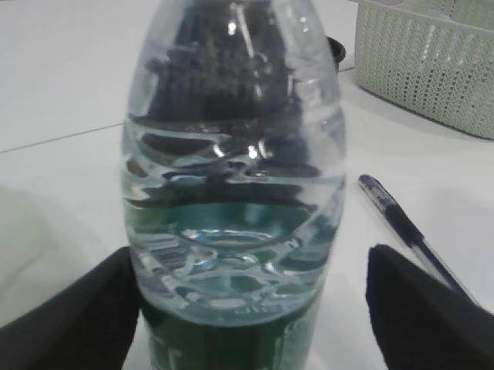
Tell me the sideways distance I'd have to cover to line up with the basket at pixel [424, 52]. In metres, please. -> 0.157m to the right
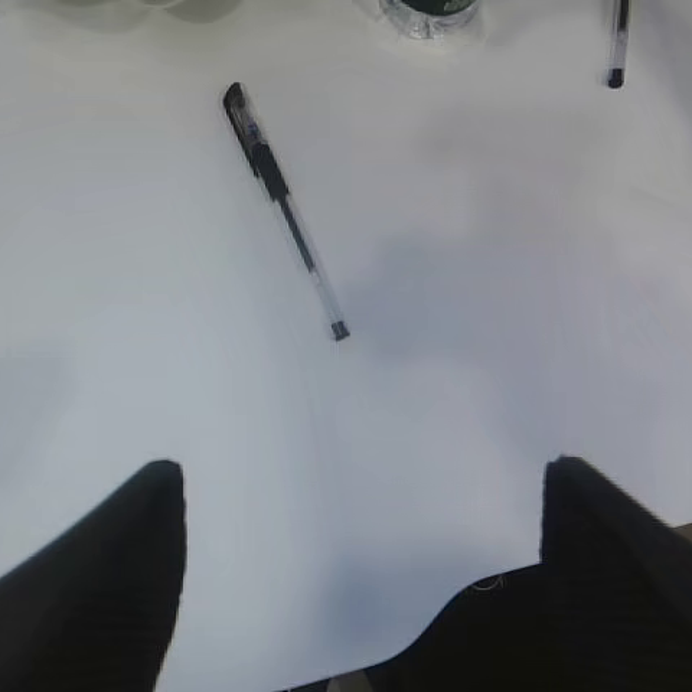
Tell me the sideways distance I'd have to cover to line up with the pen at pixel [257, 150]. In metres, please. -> 0.055m to the left
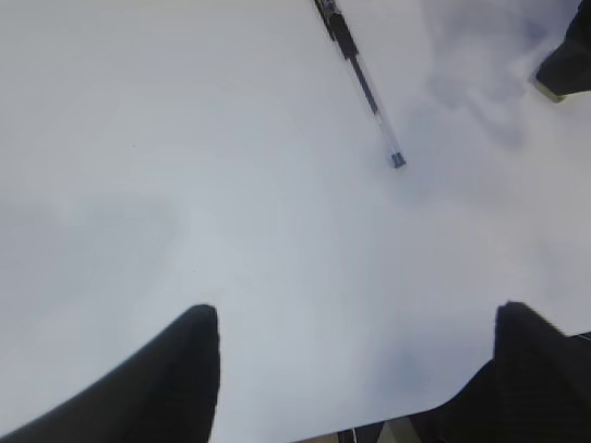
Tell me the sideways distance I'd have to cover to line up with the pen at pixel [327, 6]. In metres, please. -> 0.019m to the left
